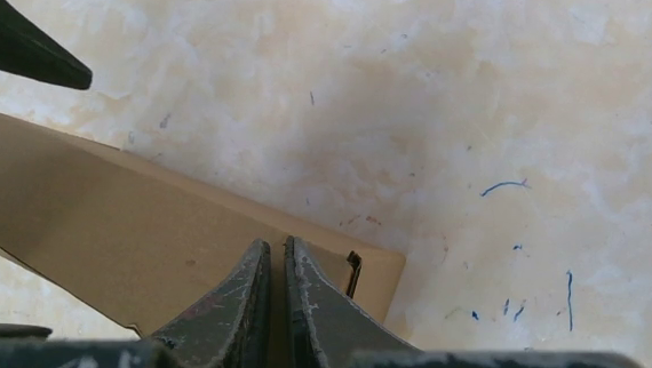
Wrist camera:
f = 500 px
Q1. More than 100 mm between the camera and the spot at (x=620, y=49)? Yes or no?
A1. Yes.

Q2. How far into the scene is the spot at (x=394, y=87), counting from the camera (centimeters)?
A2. 25.1 cm.

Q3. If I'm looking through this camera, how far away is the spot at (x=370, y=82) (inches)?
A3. 10.0 in.

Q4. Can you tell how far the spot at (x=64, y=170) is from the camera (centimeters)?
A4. 17.5 cm.

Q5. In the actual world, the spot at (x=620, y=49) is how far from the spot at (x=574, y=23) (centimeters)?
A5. 2.3 cm.

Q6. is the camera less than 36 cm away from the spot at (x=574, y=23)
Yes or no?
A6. Yes.

